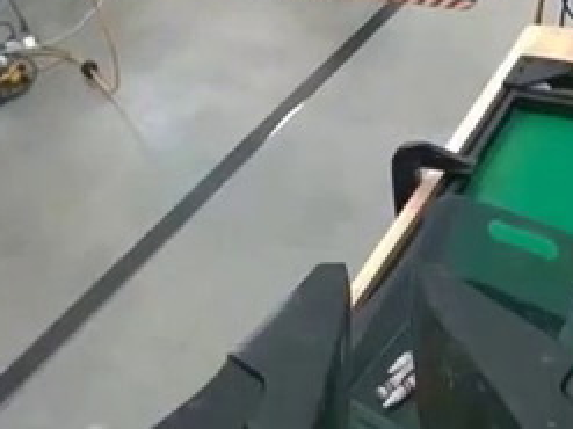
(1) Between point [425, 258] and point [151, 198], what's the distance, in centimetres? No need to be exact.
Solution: 166 centimetres
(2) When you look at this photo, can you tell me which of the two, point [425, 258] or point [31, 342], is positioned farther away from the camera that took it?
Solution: point [31, 342]
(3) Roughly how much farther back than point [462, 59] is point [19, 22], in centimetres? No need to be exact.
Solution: 80 centimetres
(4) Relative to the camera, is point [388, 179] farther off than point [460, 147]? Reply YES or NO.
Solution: YES
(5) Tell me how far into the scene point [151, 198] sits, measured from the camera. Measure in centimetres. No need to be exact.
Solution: 218 centimetres
